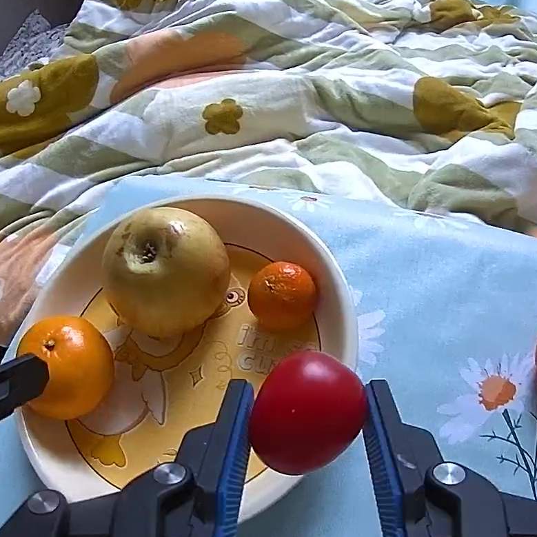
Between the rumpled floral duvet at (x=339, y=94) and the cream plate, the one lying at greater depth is the rumpled floral duvet.
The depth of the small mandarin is 21 cm.
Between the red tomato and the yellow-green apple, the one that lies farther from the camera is the yellow-green apple.
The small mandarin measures 4 cm across.
